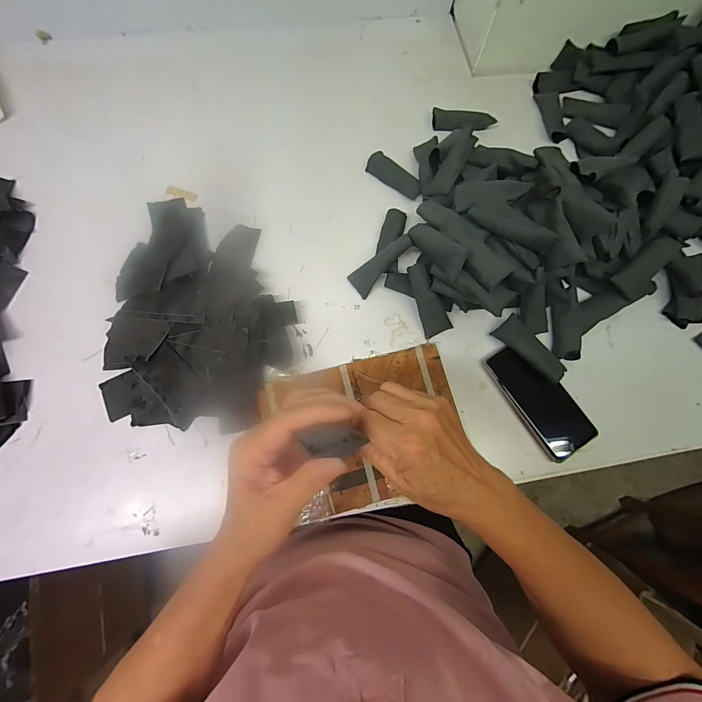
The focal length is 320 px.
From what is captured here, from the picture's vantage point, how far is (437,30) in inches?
23.90

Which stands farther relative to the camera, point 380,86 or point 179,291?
point 380,86

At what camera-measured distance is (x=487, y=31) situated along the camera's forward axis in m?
0.530

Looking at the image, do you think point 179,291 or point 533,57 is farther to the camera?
point 533,57

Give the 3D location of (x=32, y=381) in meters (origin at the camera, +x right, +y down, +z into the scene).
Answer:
(-0.426, 0.041, 0.423)

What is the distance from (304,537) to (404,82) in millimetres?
748

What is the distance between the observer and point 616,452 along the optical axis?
434 mm

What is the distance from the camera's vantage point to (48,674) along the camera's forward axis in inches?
24.22

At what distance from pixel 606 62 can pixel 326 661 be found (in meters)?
0.919

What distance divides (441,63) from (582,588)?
802mm

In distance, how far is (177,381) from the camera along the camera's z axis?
41.5 centimetres

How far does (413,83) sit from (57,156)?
61.5 cm

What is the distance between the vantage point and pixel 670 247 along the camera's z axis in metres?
0.448

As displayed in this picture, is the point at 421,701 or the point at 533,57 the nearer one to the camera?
the point at 421,701

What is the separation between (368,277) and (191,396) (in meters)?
0.292

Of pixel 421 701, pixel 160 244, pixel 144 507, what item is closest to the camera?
pixel 421 701

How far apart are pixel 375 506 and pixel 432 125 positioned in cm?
61.6

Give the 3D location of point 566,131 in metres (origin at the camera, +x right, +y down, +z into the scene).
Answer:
(0.380, -0.388, 0.547)

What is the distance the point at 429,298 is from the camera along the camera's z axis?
434 millimetres

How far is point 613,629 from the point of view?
22.6cm

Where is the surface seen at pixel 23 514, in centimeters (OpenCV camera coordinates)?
(-39.9, 19.9, 38.9)

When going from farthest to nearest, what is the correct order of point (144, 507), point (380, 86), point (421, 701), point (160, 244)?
point (380, 86) > point (160, 244) > point (144, 507) > point (421, 701)

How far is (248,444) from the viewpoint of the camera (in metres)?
0.200
